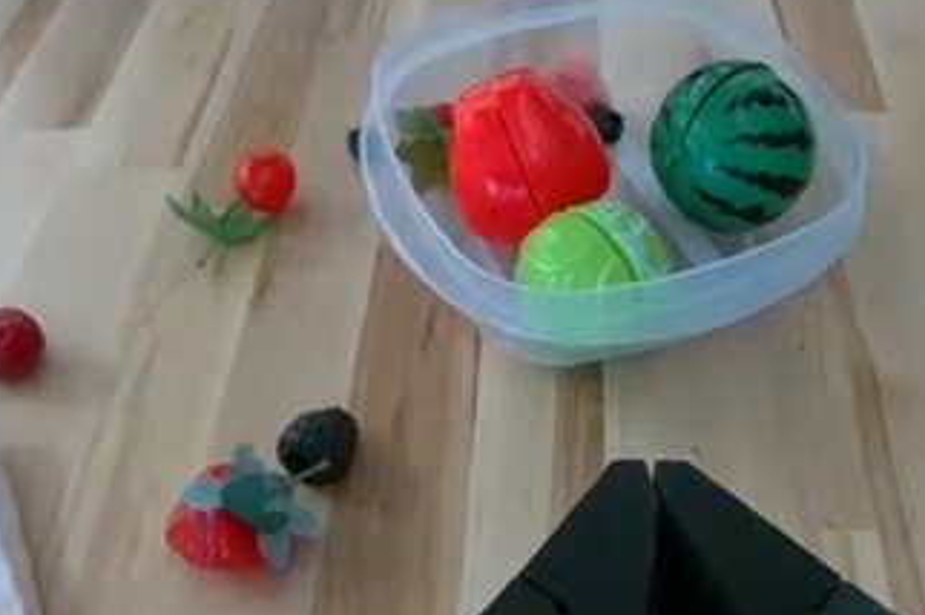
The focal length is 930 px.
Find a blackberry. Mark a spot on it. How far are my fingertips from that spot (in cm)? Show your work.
Where the fingertips would meet: pixel (668, 510), depth: about 11.0 cm
Blackberry: pixel (317, 441), depth: about 29.4 cm
Ahead = object depth - fingertip depth = 29.4 - 11.0 = 18.4 cm
Right of the fingertips: about -9.4 cm
Down from the fingertips: about 1.0 cm
Distance = sqrt(ahead^2 + right^2 + down^2) = sqrt(18.4^2 + (-9.4)^2 + 1.0^2) = 20.7 cm
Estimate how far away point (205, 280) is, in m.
0.353
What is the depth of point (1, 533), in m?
0.278
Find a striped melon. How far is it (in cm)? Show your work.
Pixel: (731, 127)
Opposite edges: (673, 87), (791, 205)
Size in pixels = sqrt((791 - 673)^2 + (205 - 87)^2) = 167 px
Actual size: about 6.1 cm
Depth = focal length * actual size / size in pixels = 930 * 6.1 / 167 = 34.0 cm
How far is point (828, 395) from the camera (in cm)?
33.1
